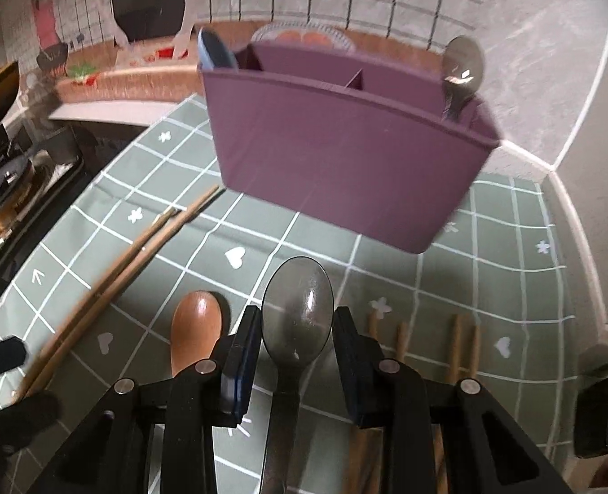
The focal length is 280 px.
The depth of the point at (228, 338) is 3.7 inches.
From the lens, the point at (501, 154) is about 8.9 inches away.
The point at (151, 388) sits 2.6 inches from the camera.
The point at (382, 250) sits 7.6 inches from the camera.
The point at (145, 160) is at a depth of 9.2 inches.
Seen from the camera, the point at (105, 290) lies at a depth of 6.1 inches.
